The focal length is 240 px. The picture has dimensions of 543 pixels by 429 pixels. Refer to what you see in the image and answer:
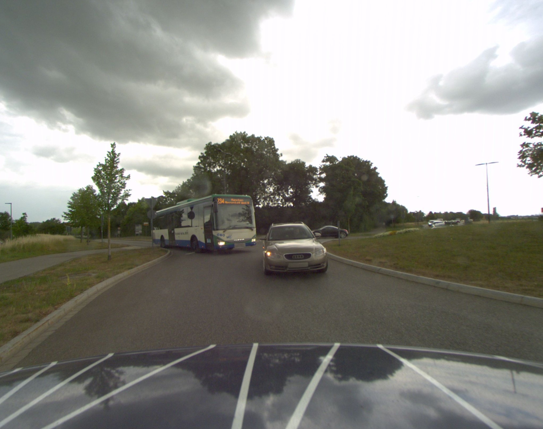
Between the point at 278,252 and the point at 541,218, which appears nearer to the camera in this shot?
the point at 278,252

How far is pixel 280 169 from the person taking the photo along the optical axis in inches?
1589

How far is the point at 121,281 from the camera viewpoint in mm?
7099

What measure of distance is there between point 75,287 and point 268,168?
118ft

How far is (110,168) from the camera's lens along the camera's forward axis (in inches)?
403

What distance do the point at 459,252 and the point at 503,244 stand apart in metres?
1.49

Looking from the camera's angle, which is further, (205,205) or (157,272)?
(205,205)

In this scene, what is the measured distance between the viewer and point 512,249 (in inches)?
297

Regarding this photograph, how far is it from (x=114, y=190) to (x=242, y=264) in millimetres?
6699

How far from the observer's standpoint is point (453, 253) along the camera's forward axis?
796 centimetres

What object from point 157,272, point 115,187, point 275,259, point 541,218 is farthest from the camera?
point 541,218

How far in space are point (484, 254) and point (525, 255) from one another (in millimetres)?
801

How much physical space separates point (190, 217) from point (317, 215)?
23.7m

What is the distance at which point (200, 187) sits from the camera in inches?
1623

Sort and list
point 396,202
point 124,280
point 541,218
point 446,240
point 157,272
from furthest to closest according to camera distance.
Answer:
1. point 396,202
2. point 541,218
3. point 446,240
4. point 157,272
5. point 124,280

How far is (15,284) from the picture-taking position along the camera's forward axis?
21.7 feet

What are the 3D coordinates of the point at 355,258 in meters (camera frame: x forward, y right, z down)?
(9.48, 3.19, 1.69)

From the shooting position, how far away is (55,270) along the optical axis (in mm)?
8788

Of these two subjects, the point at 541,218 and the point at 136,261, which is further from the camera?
the point at 541,218

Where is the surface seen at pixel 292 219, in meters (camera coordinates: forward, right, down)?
(37.45, 3.05, 0.76)

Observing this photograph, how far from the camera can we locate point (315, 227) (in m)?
37.0

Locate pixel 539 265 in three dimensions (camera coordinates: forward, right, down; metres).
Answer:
(6.10, 6.30, 1.21)

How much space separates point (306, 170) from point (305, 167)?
2.32m
